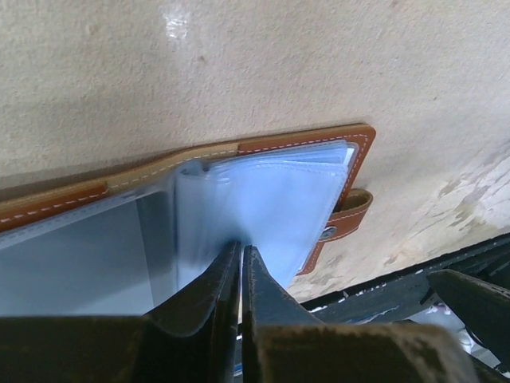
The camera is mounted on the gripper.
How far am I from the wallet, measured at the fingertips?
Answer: 60 mm
